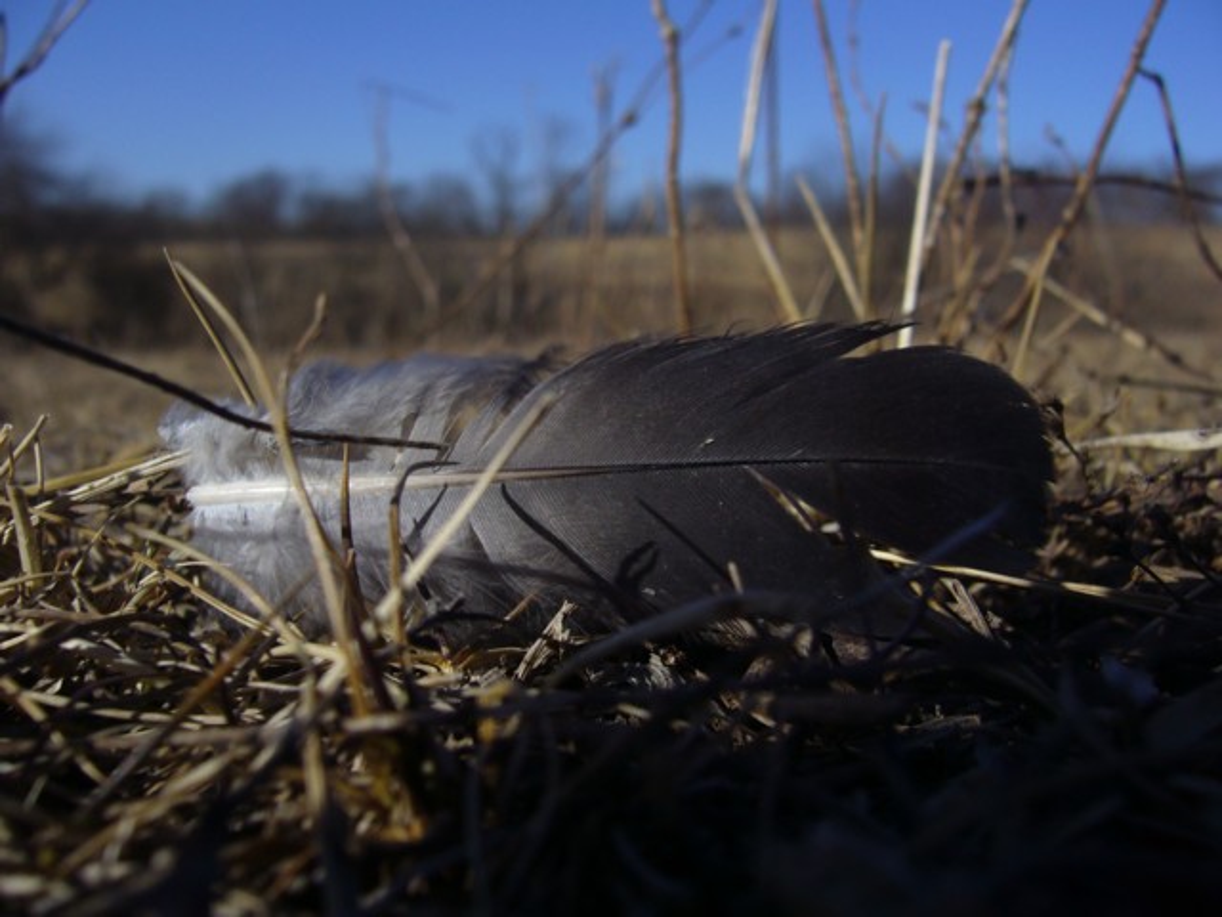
[request] What is the distance between the camera and the twig seen at (923,201), in mm? Answer in a sentence.
[reply] I'd estimate 202 mm.
[request] Please estimate the real-world length of the feather shaft seen at (636,470), taking its longest visible dimension. In mm, please. Answer in a sentence.
[reply] It comes to about 93 mm.
[request] How far does the feather shaft seen at (636,470) lie from the point of view of this shot, in mm? Tell me briefly.
[reply] Somewhere near 130 mm.
[request] how far between the feather shaft seen at (636,470) and the twig seen at (923,201)
In mm, please. Answer in a sentence.
[reply] The distance is about 98 mm.
